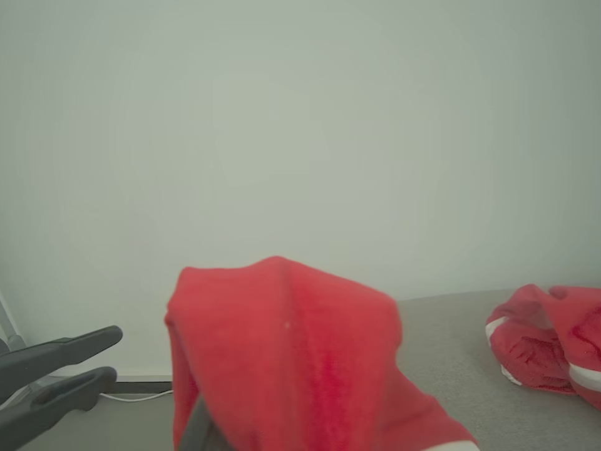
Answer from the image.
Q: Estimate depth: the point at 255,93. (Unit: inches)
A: about 24.5 inches
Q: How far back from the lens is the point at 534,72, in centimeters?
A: about 58.8 centimeters
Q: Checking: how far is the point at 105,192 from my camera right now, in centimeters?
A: about 69.1 centimeters
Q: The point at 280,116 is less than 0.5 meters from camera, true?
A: no
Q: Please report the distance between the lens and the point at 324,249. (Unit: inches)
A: about 28.2 inches
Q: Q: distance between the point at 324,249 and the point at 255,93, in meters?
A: about 0.361 meters
